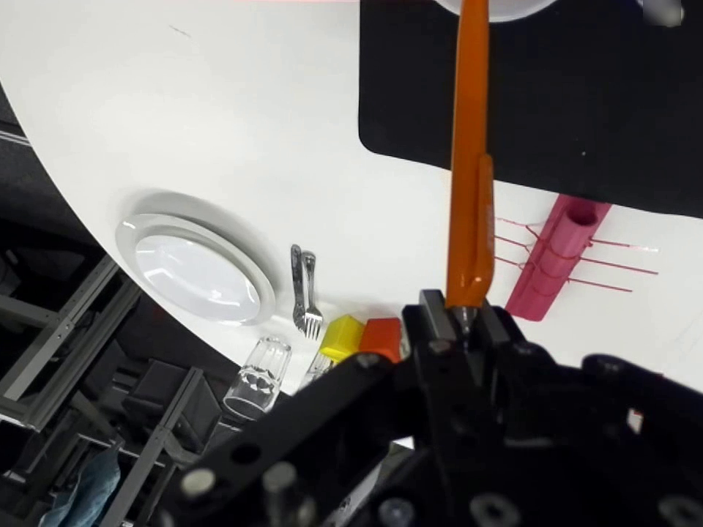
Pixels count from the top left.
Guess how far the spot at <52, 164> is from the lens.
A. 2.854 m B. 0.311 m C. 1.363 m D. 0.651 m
D
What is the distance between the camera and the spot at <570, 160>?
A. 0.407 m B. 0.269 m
A
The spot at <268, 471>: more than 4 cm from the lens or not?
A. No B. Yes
B
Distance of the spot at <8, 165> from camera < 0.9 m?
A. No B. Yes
A
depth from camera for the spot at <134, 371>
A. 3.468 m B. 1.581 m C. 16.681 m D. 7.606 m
A
